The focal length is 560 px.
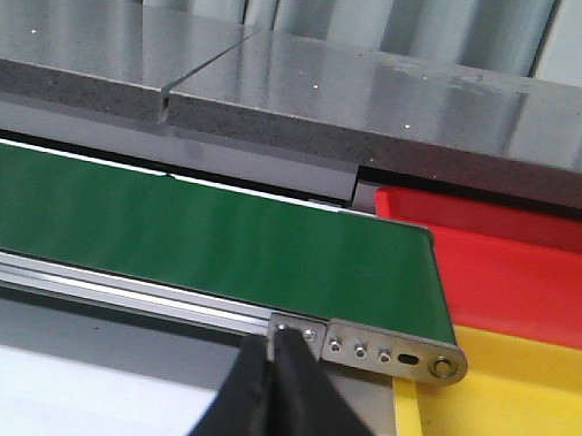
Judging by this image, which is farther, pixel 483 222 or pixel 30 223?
pixel 483 222

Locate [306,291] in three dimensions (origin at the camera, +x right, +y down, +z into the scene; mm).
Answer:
(10, 46, 350)

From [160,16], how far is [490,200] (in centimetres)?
73.6

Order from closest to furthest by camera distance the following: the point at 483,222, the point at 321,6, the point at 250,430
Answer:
1. the point at 250,430
2. the point at 483,222
3. the point at 321,6

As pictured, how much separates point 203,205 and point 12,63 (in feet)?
1.108

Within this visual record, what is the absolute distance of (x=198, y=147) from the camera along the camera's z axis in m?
0.646

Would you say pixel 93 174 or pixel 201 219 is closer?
pixel 201 219

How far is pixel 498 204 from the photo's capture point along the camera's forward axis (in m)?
0.629

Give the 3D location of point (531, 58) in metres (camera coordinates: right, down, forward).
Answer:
(0.489, -0.325, 1.185)

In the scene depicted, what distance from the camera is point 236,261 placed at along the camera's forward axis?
1.205ft

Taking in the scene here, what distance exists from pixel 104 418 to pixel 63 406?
25mm

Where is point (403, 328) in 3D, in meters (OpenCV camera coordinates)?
(0.065, 0.064, 0.332)

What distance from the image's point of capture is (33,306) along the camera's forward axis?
0.399 meters

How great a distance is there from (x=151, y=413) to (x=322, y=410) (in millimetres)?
279

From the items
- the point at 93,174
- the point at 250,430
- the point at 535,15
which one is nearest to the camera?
the point at 250,430

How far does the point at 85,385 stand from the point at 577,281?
47.0 centimetres

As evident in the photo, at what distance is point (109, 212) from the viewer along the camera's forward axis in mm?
397

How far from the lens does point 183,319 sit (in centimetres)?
33.6

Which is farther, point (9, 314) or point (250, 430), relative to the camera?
point (9, 314)

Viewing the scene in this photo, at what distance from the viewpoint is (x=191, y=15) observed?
1.161 meters

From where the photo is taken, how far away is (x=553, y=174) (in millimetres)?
590

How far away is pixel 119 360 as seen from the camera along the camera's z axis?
0.366 metres

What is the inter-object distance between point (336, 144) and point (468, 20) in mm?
732
